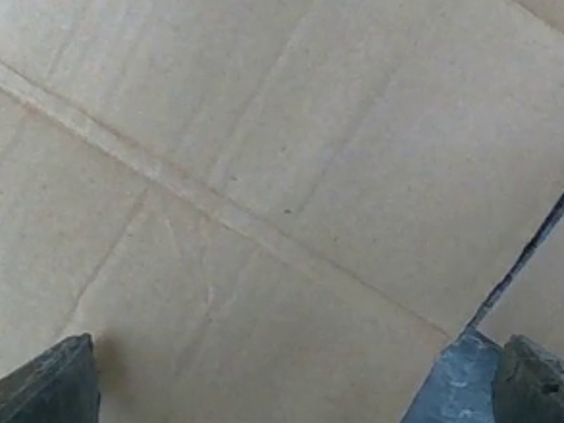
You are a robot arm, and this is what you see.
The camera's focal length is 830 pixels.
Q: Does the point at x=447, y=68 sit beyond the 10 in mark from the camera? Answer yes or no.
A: no
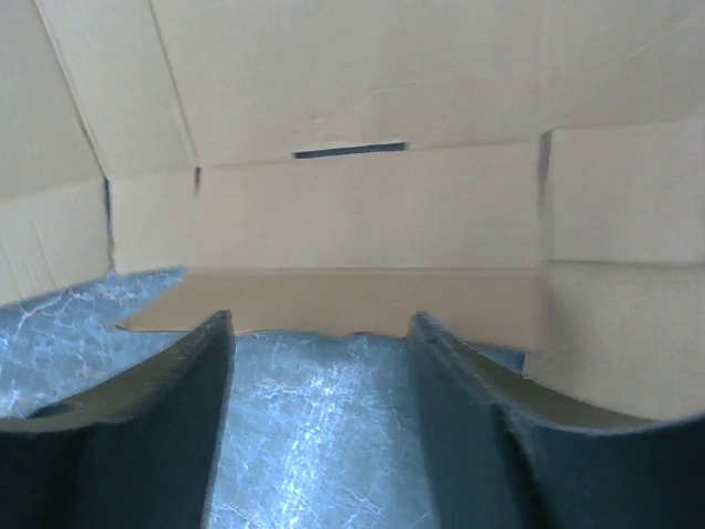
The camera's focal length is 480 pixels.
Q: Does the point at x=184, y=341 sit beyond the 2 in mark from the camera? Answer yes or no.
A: yes
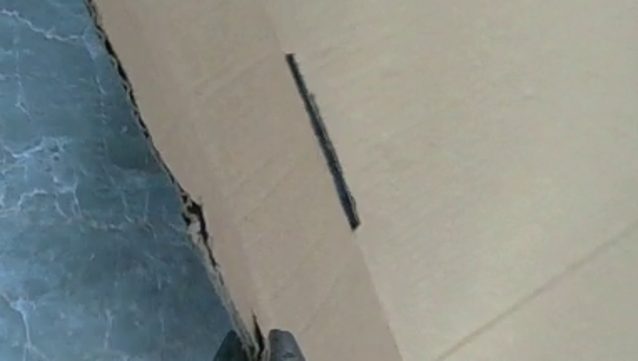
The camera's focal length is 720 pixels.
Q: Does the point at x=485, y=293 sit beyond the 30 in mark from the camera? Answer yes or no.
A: no
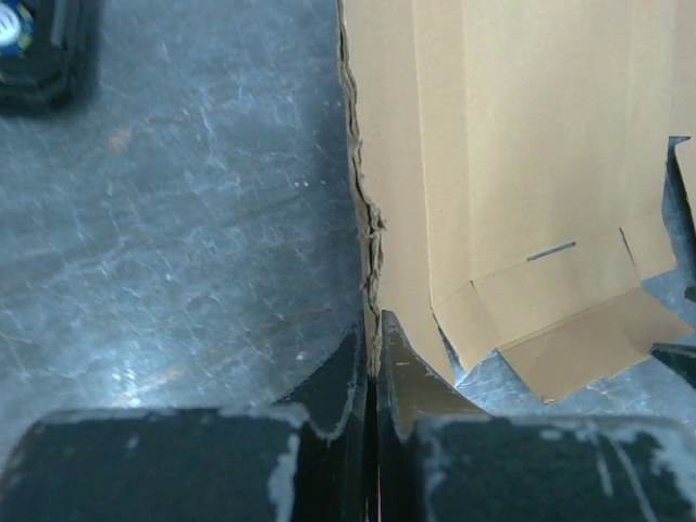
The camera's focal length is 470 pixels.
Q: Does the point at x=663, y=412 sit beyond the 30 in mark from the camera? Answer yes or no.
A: no
